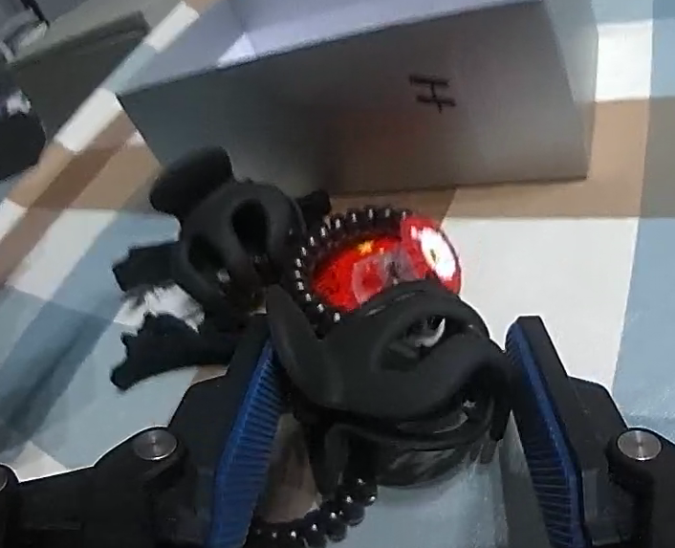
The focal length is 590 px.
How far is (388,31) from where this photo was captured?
16.1 cm

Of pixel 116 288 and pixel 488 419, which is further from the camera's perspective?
pixel 116 288

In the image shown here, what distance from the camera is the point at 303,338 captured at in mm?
115

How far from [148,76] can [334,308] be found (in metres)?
0.155

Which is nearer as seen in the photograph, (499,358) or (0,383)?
(499,358)

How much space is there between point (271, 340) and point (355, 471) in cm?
4.5

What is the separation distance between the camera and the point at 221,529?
0.073 meters

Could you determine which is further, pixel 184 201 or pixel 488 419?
pixel 184 201

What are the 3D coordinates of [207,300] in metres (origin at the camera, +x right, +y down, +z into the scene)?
(-0.042, 0.009, 0.189)

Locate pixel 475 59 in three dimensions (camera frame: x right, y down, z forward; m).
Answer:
(0.039, -0.060, 0.156)

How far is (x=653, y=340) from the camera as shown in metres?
0.130

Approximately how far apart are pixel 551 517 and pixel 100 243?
10.49 inches

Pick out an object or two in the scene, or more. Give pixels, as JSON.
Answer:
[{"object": "black bead bracelet", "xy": [316, 516]}]

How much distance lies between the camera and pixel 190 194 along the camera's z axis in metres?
0.197

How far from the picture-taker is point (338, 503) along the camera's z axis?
0.131 metres

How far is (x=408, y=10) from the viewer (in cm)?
25.3

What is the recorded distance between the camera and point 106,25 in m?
0.530

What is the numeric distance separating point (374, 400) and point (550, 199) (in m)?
0.106
